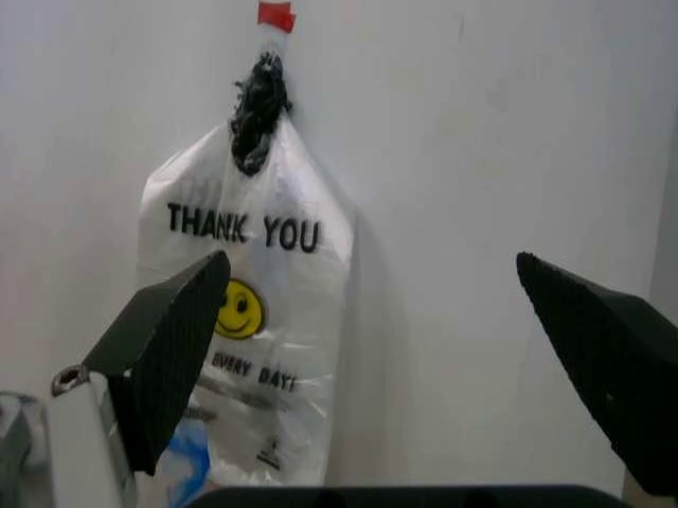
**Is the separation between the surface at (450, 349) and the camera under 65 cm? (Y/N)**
Y

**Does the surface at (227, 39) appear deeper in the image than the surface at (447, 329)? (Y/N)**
Y

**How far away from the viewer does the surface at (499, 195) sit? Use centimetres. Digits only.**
42.3

